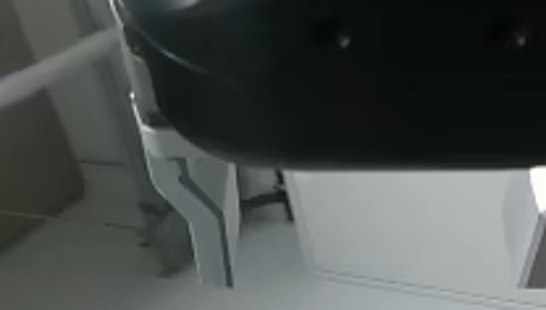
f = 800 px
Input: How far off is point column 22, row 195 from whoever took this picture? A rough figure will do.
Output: 261 centimetres.
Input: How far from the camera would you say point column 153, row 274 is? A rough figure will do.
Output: 222 centimetres.
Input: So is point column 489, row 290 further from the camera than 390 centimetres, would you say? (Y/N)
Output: N.
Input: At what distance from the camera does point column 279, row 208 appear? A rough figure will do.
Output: 229 centimetres.
